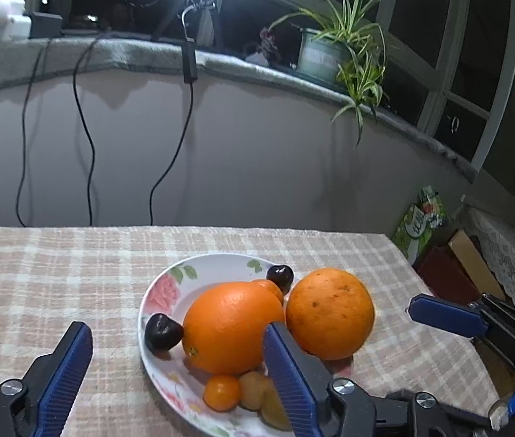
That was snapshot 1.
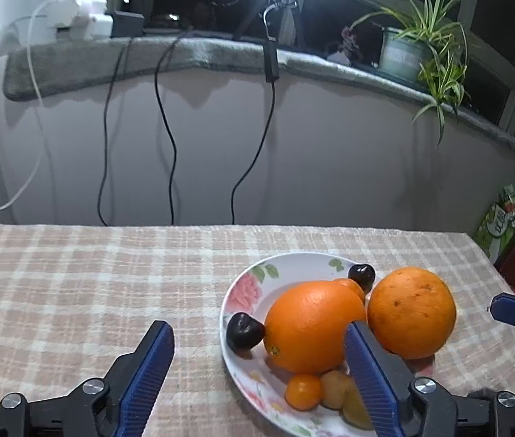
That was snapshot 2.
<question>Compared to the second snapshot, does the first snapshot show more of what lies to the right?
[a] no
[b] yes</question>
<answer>b</answer>
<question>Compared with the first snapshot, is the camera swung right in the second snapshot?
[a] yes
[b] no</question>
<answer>b</answer>
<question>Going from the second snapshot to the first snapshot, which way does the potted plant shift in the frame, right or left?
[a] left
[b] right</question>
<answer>a</answer>
